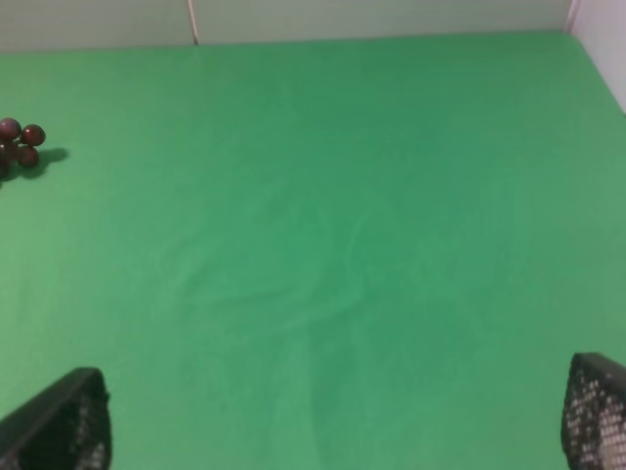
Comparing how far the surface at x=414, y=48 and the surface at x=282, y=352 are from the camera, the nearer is the surface at x=282, y=352.
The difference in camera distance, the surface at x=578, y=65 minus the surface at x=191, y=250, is 18.5 centimeters.
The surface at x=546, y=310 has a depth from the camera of 41.7 centimeters.
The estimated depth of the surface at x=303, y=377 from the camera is 38.0 centimeters.
